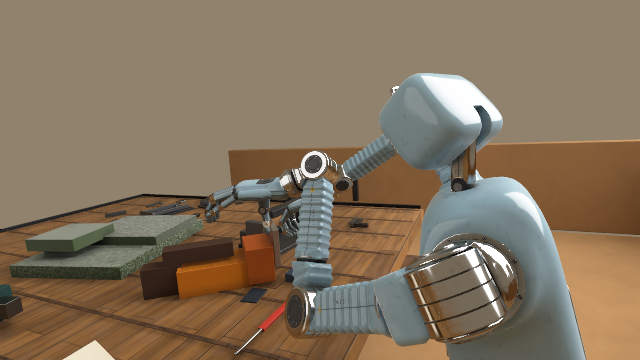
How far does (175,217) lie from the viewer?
1.77 meters

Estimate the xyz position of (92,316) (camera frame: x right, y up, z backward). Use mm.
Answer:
(-672, -403, -1033)

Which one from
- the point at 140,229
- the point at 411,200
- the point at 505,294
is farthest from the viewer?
the point at 411,200

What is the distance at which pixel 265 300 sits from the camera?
3.500 feet

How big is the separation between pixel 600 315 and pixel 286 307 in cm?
233.3

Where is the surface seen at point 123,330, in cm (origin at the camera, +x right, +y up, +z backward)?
(-53.4, -40.9, -95.0)

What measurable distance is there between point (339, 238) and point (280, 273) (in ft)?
1.34

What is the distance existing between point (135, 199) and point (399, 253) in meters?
2.27

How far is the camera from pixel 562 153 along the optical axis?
3.46 meters

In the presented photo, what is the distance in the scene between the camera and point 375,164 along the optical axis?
1.03m

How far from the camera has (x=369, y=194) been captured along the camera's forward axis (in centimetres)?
432.7

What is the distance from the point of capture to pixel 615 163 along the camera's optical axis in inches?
130.06

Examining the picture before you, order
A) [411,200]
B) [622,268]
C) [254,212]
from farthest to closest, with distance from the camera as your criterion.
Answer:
[411,200]
[622,268]
[254,212]

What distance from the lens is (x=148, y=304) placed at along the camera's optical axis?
108.5cm

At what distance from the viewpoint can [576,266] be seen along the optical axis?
9.060ft

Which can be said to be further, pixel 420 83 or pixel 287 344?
pixel 287 344

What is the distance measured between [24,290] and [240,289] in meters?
0.79

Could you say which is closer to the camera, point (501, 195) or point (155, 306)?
point (501, 195)

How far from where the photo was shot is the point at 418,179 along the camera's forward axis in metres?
4.06

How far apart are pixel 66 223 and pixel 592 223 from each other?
4451mm

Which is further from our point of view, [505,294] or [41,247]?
[41,247]

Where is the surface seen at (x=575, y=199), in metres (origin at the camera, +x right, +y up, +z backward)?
(2.542, -0.194, -3.481)

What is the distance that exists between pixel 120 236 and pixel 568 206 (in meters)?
3.91
